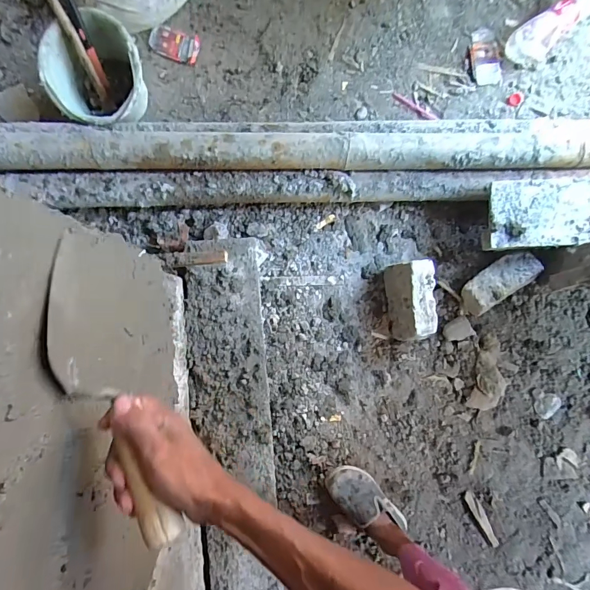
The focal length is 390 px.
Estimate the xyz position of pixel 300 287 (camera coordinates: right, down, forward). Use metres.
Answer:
(0.016, -0.021, 1.047)

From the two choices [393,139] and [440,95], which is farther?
[440,95]

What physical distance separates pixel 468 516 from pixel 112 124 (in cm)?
140.1

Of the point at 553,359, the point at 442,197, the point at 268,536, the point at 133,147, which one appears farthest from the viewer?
the point at 553,359

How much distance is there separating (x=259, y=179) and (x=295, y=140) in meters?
0.128

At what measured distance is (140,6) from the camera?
3.332ft

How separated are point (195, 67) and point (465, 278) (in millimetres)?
959

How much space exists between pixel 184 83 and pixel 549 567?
1727mm

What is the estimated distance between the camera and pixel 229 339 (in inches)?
38.18

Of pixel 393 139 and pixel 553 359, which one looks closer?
pixel 393 139

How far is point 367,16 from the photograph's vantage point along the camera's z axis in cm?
111.1

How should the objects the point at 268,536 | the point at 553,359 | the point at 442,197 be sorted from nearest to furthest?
the point at 268,536, the point at 442,197, the point at 553,359

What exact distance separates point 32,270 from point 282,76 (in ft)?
3.258

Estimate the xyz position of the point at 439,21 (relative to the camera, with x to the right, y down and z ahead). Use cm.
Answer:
(42.0, -79.9, 112.9)

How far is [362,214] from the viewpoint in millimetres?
1069

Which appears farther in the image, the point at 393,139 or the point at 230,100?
the point at 230,100

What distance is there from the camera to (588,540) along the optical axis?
44.63 inches

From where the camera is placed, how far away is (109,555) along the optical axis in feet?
1.427

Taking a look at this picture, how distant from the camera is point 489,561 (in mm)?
1086

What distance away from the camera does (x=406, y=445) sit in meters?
1.073

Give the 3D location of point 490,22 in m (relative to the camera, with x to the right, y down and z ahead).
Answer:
(0.578, -0.804, 1.142)

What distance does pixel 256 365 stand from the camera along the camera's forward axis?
3.222 ft

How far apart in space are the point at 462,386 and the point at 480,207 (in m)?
0.500
